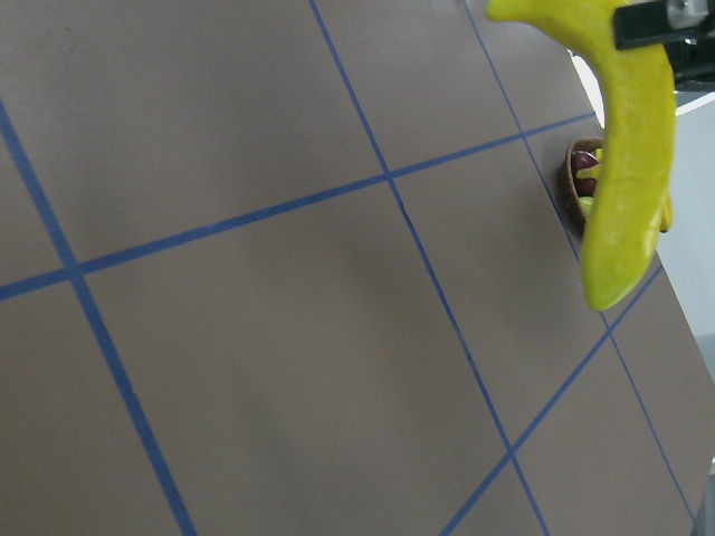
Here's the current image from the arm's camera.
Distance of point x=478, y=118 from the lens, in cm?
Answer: 85.2
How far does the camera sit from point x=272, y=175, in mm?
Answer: 544
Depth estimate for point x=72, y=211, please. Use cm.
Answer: 40.7
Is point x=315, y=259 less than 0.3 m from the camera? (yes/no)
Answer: No
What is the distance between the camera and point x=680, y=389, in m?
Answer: 1.095
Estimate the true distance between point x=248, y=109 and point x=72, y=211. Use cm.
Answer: 21.7
